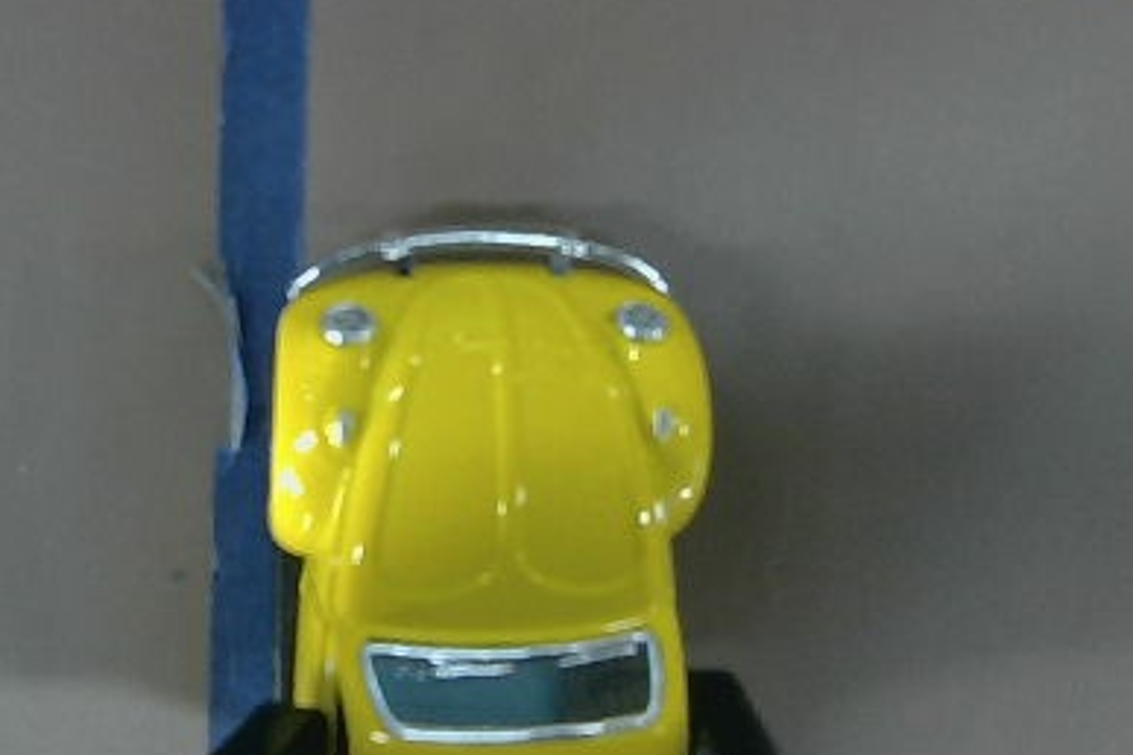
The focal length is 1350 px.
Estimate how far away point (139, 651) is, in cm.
16.3
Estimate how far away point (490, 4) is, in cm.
15.4
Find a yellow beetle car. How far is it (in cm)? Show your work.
Position in the image: (493, 393)
Edge pixels: (300, 596), (674, 596)
Size in the image = 674 - 300 = 374 px
Actual size ≈ 3.7 cm
Distance = focal length × actual size / size in the image = 1350 × 3.7 / 374 = 13.4 cm
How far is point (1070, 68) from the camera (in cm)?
16.1
